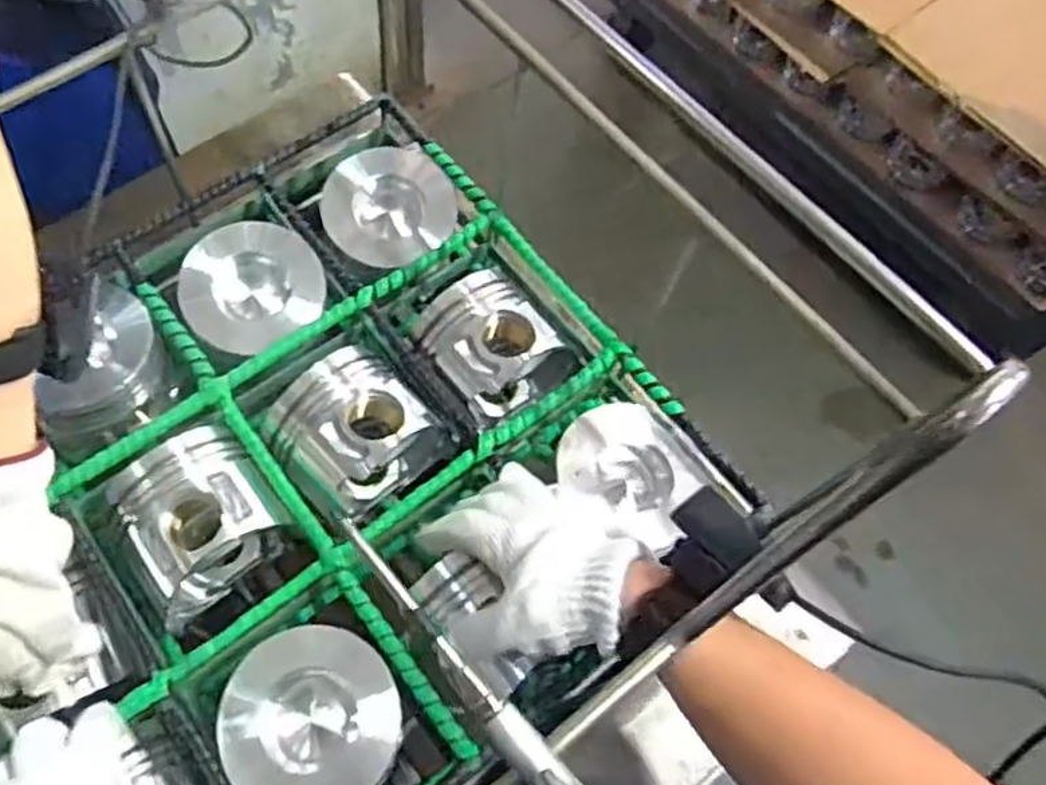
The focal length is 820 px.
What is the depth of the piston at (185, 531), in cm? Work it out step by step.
Edge pixels: (166, 440), (247, 604)
Physical span: about 13.0 cm
Span in the image = sqrt((247 - 166)^2 + (604 - 440)^2) = 183 px
Depth = focal length * physical span / span in the image = 820 * 13.0 / 183 = 58.3 cm
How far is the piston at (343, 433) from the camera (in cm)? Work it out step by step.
Edge pixels: (305, 368), (402, 492)
Physical span: about 11.8 cm
Span in the image = sqrt((402 - 305)^2 + (492 - 368)^2) = 157 px
Depth = focal length * physical span / span in the image = 820 * 11.8 / 157 = 61.6 cm
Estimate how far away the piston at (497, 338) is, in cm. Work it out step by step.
Edge pixels: (450, 285), (534, 401)
Physical span: about 11.4 cm
Span in the image = sqrt((534 - 450)^2 + (401 - 285)^2) = 143 px
Depth = focal length * physical span / span in the image = 820 * 11.4 / 143 = 65.4 cm
